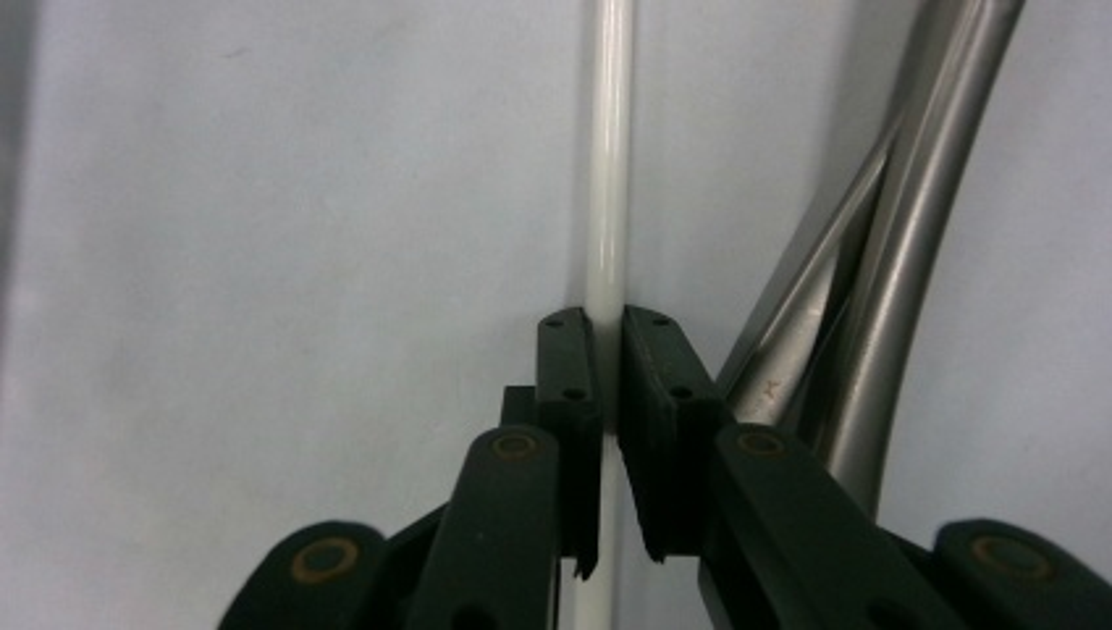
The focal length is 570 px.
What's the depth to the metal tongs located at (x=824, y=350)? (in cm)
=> It's 10.3 centimeters away.
